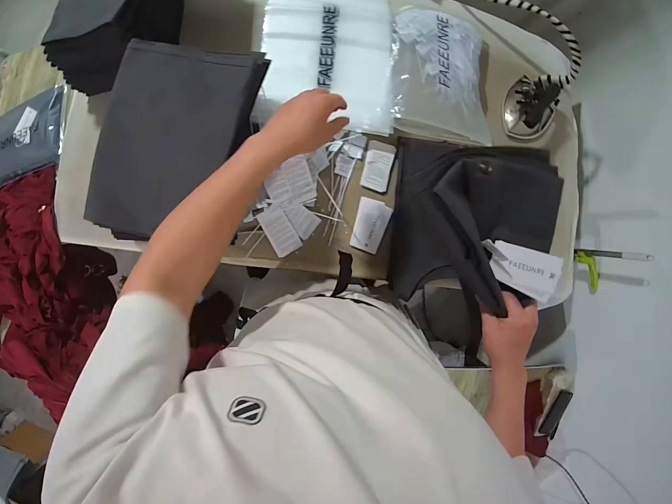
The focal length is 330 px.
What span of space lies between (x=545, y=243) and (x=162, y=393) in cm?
48.7

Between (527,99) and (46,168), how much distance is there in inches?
51.67

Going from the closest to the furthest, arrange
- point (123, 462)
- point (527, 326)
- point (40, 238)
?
point (123, 462)
point (527, 326)
point (40, 238)

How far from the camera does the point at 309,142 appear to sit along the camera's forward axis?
0.427m

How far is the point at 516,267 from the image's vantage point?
1.335 ft

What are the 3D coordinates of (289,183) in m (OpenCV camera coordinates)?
(-0.091, -0.136, 0.641)

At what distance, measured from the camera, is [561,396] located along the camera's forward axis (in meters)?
0.854

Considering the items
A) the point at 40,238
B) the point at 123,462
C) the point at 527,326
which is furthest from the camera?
the point at 40,238

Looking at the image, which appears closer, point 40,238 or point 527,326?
point 527,326

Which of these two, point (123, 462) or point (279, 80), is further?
point (279, 80)

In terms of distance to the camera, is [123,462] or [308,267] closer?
[123,462]

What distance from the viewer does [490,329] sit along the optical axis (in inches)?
17.25

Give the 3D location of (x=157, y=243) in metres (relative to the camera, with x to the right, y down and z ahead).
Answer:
(-0.195, -0.011, 0.329)

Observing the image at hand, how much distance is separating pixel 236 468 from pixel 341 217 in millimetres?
574

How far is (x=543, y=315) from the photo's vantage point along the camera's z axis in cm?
148.6

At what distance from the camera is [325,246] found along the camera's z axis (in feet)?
2.287

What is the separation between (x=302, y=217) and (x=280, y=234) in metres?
0.058

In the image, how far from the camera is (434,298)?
61.92 inches

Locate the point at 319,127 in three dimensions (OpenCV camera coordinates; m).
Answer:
(-0.020, -0.170, 0.430)

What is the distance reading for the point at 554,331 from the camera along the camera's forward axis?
147.2cm

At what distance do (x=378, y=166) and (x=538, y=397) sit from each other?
901 mm

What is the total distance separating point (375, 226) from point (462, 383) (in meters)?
0.539

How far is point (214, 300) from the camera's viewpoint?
55.80 inches
